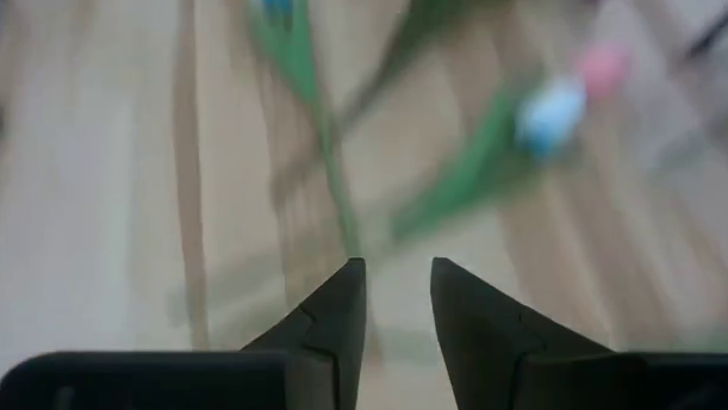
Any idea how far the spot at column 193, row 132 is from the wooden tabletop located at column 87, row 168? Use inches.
2.7
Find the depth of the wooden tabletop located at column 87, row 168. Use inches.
9.6
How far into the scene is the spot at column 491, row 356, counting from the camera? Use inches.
2.7
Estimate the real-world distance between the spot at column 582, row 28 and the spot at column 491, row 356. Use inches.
13.4
